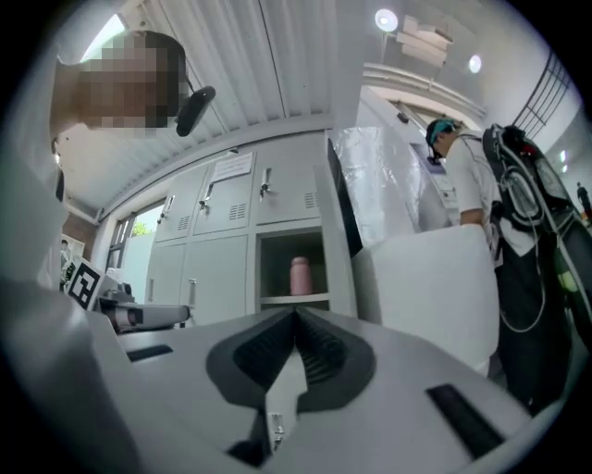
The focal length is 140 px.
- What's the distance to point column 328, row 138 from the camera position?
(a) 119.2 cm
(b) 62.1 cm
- (b) 62.1 cm
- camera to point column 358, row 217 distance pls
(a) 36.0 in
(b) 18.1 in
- (b) 18.1 in
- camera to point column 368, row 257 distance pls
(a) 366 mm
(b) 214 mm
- (a) 366 mm
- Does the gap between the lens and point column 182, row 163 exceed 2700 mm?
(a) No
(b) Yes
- (a) No
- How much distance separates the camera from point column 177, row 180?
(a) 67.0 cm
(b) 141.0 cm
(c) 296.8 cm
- (a) 67.0 cm
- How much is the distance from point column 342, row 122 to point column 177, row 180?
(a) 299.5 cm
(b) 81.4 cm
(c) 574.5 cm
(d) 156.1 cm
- (d) 156.1 cm
